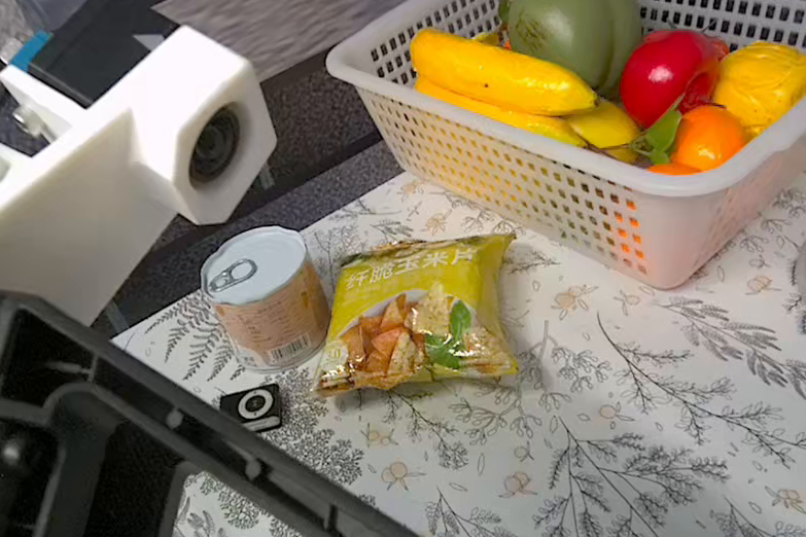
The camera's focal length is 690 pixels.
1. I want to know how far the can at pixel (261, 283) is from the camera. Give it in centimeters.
44.8 centimeters
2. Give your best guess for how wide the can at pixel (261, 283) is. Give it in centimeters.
7.0 centimeters
